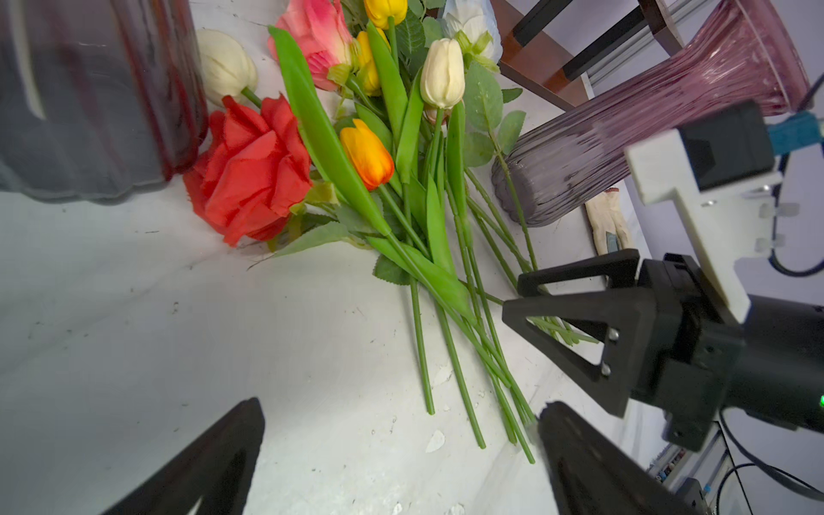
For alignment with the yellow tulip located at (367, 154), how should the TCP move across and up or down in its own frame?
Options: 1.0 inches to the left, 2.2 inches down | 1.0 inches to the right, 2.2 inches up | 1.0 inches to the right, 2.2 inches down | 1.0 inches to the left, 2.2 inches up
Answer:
1.0 inches to the left, 2.2 inches up
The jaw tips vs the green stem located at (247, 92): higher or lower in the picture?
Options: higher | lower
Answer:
lower
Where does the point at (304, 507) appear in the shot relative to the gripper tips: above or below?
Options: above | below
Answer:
below
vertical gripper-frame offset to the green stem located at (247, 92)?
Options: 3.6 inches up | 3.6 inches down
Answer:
3.6 inches up
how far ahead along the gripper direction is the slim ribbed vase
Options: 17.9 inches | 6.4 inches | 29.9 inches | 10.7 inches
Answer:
6.4 inches
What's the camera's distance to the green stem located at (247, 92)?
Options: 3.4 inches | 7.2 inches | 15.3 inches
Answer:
7.2 inches
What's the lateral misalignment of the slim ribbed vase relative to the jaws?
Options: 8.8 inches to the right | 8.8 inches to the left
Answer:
8.8 inches to the right
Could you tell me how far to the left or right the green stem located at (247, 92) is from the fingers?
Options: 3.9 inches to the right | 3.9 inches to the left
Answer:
3.9 inches to the left
